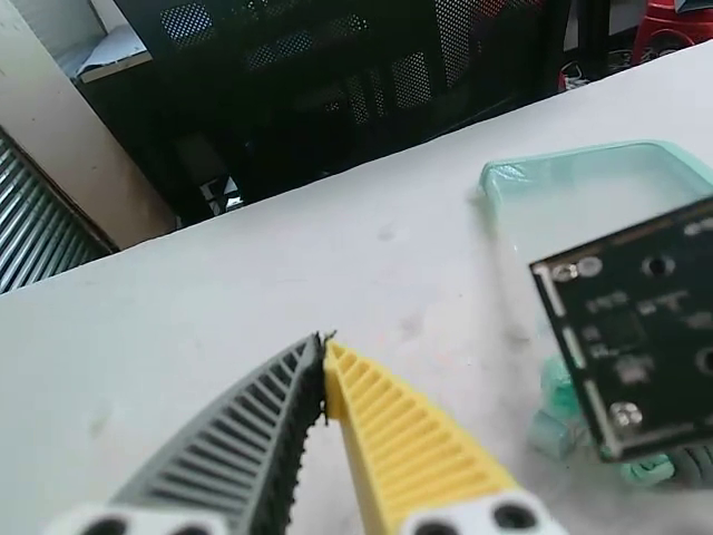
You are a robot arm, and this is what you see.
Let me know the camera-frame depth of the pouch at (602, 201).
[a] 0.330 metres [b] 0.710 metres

[a]

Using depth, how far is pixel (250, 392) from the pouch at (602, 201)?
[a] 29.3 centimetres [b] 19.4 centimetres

[a]

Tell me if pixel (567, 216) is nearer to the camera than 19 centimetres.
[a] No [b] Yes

[a]

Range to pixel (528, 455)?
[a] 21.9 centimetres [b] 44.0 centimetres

[a]

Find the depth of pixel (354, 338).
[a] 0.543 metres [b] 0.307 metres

[b]

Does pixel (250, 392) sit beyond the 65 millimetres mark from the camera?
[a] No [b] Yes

[b]

